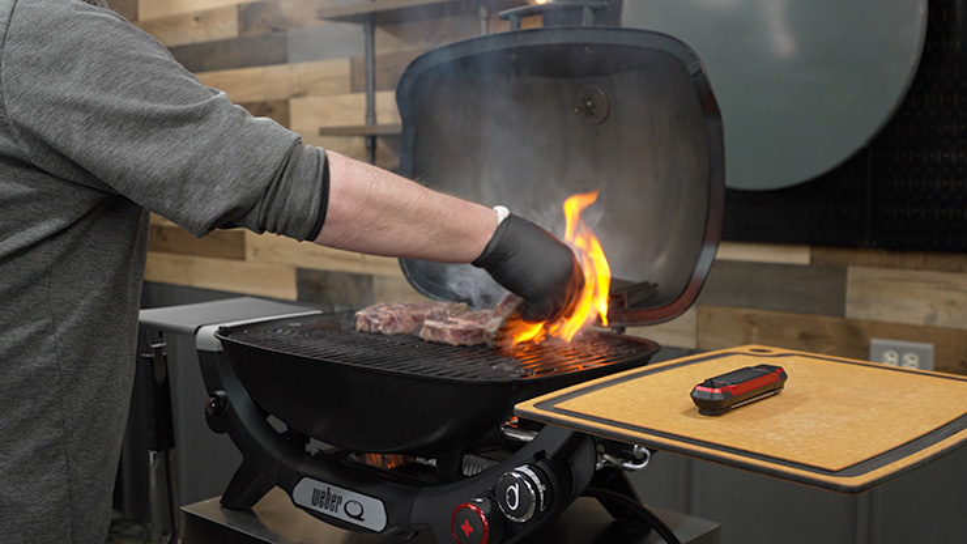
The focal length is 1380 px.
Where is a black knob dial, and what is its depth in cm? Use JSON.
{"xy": [522, 493], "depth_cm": 183.8}
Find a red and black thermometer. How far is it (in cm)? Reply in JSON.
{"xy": [737, 389], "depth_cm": 175.6}
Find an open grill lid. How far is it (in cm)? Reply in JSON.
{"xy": [574, 147], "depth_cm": 244.8}
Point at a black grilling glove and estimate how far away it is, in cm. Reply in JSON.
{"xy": [533, 268], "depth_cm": 209.9}
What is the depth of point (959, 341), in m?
2.575
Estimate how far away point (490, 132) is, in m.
2.524
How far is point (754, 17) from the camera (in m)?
2.610
